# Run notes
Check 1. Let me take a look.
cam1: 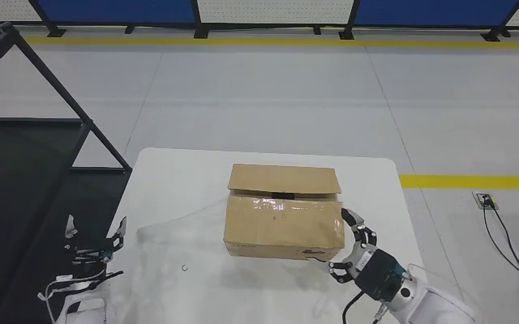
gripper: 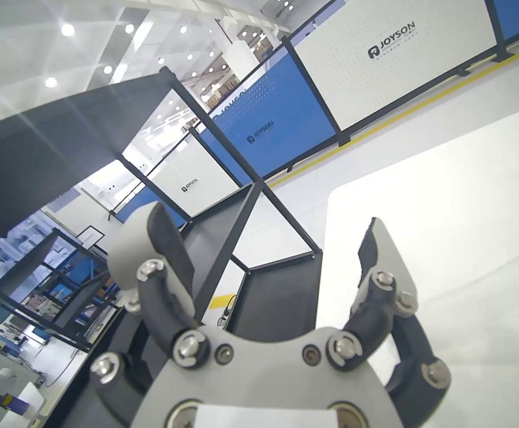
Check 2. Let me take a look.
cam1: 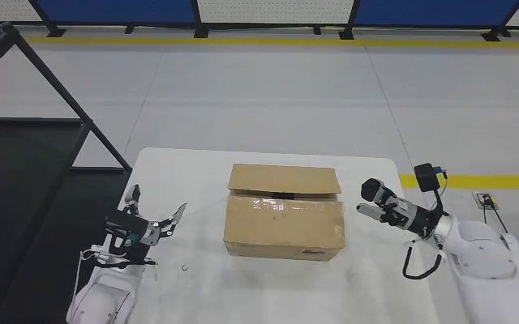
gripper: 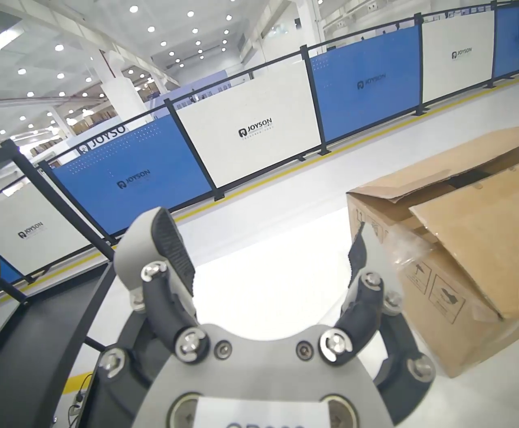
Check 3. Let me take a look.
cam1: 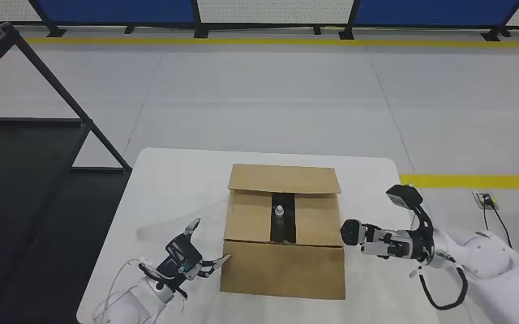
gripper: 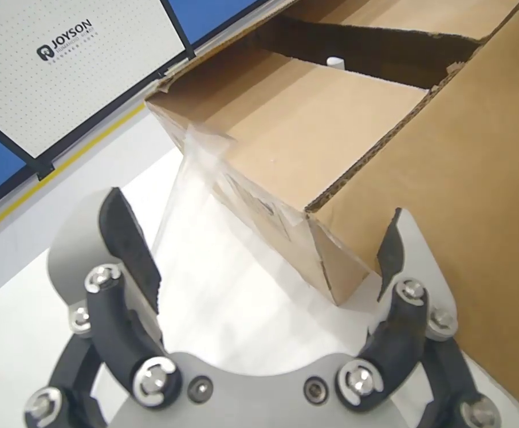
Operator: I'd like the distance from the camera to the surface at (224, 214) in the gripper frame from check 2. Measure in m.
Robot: 2.10 m
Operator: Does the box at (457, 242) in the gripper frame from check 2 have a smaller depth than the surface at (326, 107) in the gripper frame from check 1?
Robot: yes
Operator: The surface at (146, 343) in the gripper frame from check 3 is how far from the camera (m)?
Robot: 0.07 m
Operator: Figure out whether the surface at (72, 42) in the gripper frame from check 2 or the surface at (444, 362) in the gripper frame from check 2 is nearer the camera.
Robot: the surface at (444, 362) in the gripper frame from check 2
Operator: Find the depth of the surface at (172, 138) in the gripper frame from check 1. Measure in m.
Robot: 4.44 m
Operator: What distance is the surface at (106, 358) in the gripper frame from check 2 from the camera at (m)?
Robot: 0.06 m
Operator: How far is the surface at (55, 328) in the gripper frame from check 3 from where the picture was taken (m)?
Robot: 0.36 m
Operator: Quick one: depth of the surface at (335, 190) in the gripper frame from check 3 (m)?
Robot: 0.14 m
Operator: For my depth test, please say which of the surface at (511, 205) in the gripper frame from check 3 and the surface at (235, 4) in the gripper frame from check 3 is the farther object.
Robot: the surface at (235, 4) in the gripper frame from check 3
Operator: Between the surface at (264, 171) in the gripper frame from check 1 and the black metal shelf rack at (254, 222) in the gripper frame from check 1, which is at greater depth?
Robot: the surface at (264, 171) in the gripper frame from check 1
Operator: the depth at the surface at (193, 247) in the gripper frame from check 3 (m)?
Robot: 0.36 m
